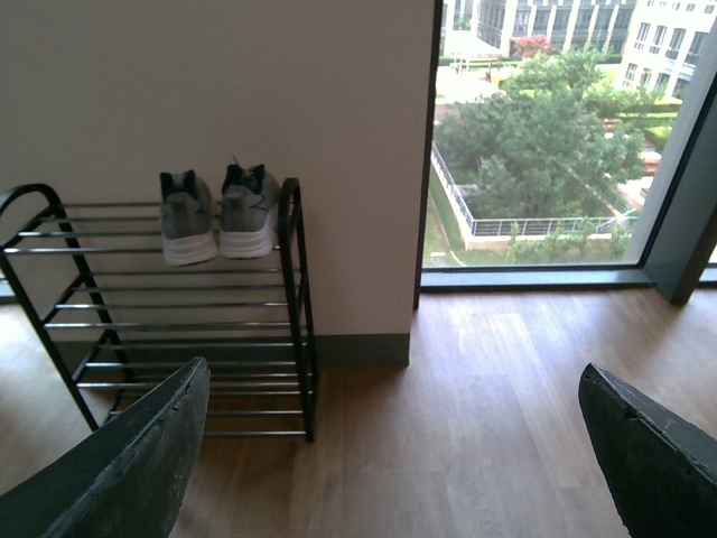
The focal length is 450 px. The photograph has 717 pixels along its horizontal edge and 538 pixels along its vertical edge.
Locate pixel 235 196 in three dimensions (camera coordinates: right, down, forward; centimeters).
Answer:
(-18.7, -11.8, 67.7)

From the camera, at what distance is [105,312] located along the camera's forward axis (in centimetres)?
83.0

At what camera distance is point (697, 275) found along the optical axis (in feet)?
4.55

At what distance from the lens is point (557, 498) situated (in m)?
0.89

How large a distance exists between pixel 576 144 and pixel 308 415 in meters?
1.03

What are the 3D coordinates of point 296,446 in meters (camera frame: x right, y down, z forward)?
(-0.133, 0.366, 0.946)

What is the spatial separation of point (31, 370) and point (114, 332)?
48.4 centimetres

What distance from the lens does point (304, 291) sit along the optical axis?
31.25 inches

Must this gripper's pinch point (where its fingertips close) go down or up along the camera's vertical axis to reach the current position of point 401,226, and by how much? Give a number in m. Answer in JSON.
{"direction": "up", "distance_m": 0.105}

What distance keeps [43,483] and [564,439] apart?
1.12 metres

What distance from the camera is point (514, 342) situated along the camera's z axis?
126.8 cm

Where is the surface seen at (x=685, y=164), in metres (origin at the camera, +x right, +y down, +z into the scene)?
(0.964, -0.326, 1.306)

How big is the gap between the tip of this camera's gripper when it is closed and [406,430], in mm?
955

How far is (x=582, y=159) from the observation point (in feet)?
4.20

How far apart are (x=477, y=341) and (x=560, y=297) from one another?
392 millimetres

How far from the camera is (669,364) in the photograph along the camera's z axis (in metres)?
1.23

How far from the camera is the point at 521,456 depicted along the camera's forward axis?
0.96 meters

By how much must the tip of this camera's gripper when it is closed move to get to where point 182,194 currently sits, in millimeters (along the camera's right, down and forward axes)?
(-273, -142, 565)

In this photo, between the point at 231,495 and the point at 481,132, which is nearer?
the point at 231,495

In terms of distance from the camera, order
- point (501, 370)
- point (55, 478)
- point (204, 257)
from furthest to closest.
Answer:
point (501, 370) > point (204, 257) > point (55, 478)

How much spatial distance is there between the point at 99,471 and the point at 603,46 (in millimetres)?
1374

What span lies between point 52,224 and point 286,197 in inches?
16.07

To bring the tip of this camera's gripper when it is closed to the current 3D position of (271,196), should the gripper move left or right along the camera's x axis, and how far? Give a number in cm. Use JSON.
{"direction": "left", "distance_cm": 14.6}

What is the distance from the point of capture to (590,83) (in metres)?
1.16

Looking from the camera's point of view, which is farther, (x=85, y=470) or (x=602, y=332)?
(x=602, y=332)

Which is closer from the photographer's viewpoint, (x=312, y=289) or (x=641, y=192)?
(x=312, y=289)

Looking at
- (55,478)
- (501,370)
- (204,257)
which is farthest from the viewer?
(501,370)
